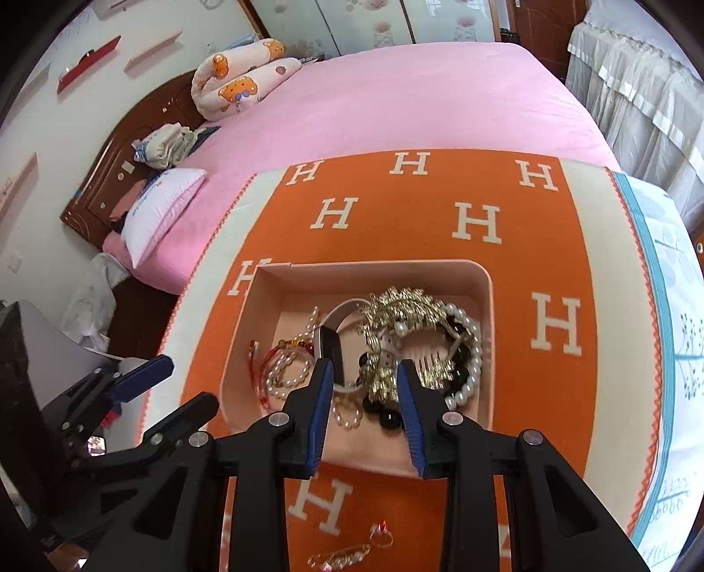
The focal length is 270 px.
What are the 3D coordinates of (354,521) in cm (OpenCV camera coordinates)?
(-0.8, 17.4, 16.1)

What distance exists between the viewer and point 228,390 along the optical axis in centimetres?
19.0

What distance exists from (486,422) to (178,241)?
3.072ft

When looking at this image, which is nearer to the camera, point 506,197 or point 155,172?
point 506,197

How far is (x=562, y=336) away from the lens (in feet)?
0.585

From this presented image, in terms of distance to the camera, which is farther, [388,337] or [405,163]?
[405,163]

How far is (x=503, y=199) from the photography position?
25.5cm

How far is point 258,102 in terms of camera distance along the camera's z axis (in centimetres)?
129.7

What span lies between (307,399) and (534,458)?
79 millimetres

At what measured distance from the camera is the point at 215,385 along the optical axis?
10.01 inches

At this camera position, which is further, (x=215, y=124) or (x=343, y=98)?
(x=215, y=124)

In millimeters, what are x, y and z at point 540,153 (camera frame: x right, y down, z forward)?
(395, -332, 440)

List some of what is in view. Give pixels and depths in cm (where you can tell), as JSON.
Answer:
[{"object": "pink tray", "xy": [479, 281], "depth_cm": 18.1}, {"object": "white smart band", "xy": [339, 315]}, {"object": "larger pearl bracelet", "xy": [473, 347]}, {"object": "small pearl strand", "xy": [286, 374]}, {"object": "gold hair comb", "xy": [396, 317], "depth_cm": 18.6}, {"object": "orange H-patterned blanket", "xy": [549, 211], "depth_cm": 23.1}]

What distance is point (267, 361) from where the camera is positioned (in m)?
0.234

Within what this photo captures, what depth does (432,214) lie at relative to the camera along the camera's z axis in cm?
27.2

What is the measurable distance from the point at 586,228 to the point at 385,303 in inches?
9.40

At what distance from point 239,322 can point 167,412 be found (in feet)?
0.634

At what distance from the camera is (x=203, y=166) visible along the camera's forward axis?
3.208 feet
